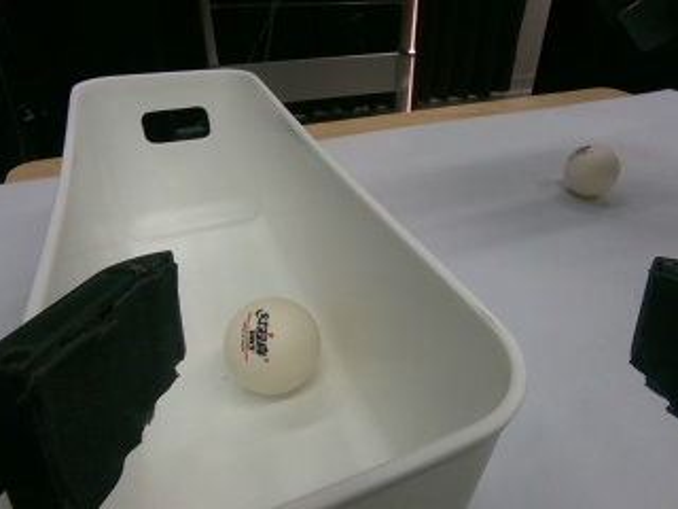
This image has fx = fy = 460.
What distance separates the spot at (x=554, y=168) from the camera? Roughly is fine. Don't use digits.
forty centimetres
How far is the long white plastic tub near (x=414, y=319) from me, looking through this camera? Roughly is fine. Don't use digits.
fourteen centimetres
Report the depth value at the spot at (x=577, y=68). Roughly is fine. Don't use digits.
one hundred twelve centimetres
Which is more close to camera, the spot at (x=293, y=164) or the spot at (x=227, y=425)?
the spot at (x=227, y=425)
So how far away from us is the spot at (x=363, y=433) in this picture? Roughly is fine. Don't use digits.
nineteen centimetres
